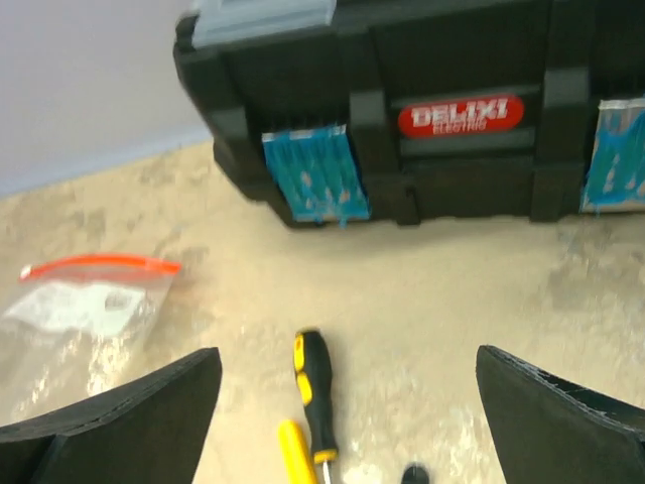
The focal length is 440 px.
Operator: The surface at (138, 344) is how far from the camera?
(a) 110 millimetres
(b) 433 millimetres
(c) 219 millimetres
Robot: (b)
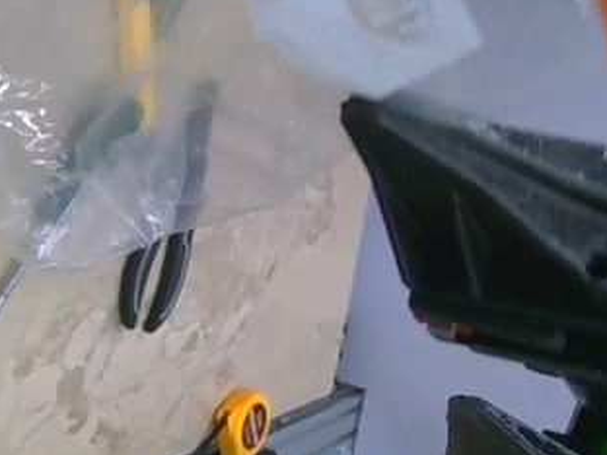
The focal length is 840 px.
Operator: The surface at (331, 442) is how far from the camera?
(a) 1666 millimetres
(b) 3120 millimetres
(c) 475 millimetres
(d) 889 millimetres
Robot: (d)
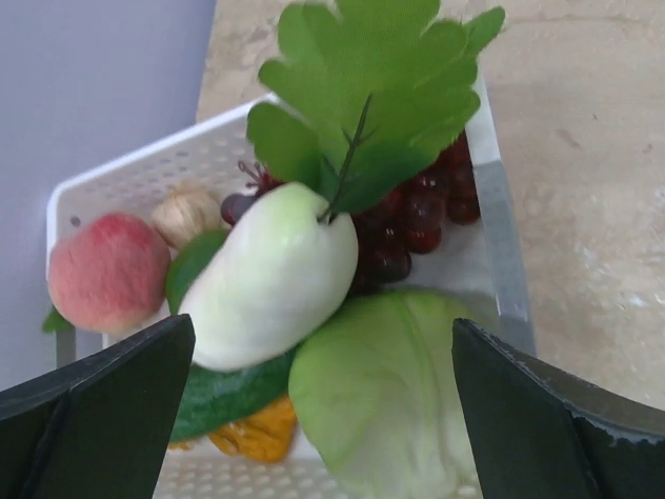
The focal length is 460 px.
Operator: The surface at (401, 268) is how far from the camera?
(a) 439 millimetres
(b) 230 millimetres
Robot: (b)
